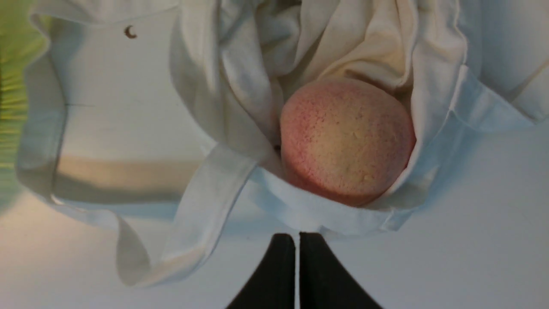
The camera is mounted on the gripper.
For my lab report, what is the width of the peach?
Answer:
3 inches
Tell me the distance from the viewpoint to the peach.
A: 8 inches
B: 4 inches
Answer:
A: 8 inches
